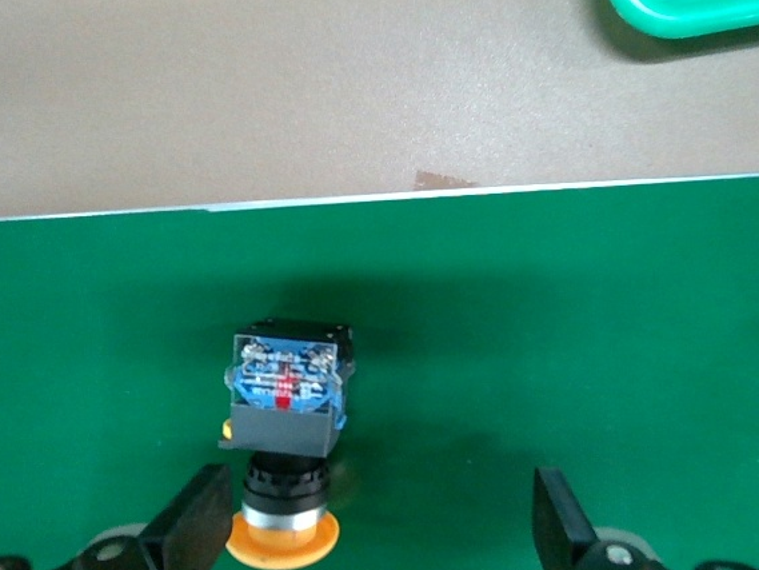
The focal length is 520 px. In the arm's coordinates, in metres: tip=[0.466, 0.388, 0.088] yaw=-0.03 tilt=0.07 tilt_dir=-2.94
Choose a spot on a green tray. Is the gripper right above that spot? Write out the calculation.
Green tray: at (662, 3)
Spot straight below the gripper: (395, 447)
Gap right in the picture ≈ 0.107 m
Gap up in the picture ≈ 0.170 m
Picture right, in the arm's axes = (cos(yaw), sin(yaw)) = (cos(-0.03), sin(-0.03)) = (1.000, -0.030)
Picture up, in the arm's axes = (-sin(yaw), cos(yaw)) = (0.030, 1.000)
Move = gap right × picture right + gap up × picture up = 0.107 × (1.000, -0.030) + 0.170 × (0.030, 1.000) = (0.112, 0.167) m
New position = tip + move = (0.466, 0.388) + (0.112, 0.167) = (0.578, 0.555) m
Distance to move = √(0.112² + 0.167²) = 0.201 m
Lined up (within 0.02 m)? 0.201 ≥ 0.02, so no
